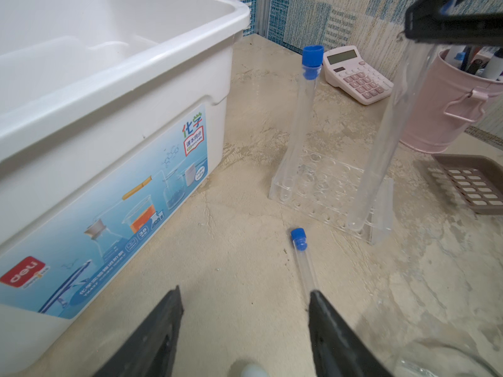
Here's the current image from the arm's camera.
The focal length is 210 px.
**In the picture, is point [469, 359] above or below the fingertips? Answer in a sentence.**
In the picture, point [469, 359] is below the fingertips.

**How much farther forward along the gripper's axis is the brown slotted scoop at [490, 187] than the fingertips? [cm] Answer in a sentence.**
In the pointing direction, the distance still to close between the jaws and the brown slotted scoop at [490, 187] is 20.4 cm.

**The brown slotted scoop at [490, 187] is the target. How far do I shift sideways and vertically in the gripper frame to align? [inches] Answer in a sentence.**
Aligning the claw with the brown slotted scoop at [490, 187] in gripper coordinates takes 14.1 in to the right and 2.2 in down.

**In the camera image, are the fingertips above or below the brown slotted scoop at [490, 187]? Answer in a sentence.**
The fingertips appear below the brown slotted scoop at [490, 187] in the camera image.

